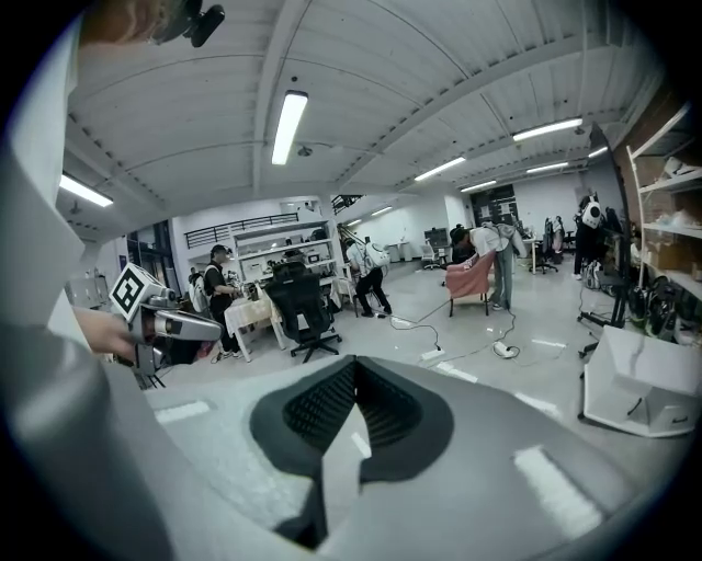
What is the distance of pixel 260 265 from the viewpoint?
3.07 m

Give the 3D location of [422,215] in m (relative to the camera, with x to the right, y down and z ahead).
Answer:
(2.267, -1.997, 5.088)

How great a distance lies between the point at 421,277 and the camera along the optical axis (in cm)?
462.5

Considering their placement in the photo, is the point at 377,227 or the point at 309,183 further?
the point at 377,227

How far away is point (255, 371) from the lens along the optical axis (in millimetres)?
1689

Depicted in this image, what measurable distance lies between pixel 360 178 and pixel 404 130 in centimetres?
208.5

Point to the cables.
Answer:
[476,351]

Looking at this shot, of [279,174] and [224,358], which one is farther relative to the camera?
[279,174]

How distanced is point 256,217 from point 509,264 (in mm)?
9580

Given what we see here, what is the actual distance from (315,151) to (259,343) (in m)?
3.38

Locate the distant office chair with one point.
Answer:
(301,305)

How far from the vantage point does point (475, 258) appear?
2191 millimetres

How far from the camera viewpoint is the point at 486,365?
3.632 ft

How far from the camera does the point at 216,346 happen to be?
2415mm

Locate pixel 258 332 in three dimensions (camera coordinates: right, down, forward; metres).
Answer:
(-1.827, 1.088, 2.825)

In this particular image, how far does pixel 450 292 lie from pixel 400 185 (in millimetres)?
3939

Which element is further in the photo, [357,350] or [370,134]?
[370,134]

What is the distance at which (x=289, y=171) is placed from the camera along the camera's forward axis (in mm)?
2866

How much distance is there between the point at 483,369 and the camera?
1.08 m
